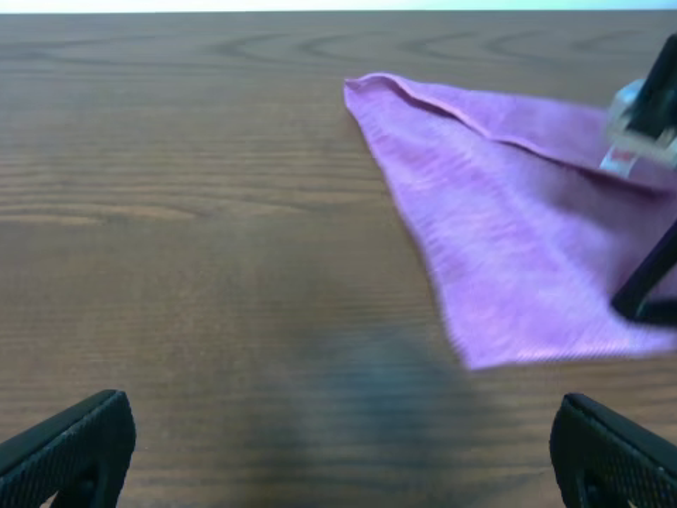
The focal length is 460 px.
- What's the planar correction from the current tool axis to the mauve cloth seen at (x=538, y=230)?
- Right: 13.5 centimeters; down: 5.0 centimeters
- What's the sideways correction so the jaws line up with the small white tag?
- Right: 21.4 centimeters
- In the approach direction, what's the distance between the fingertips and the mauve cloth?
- 21.6 centimeters
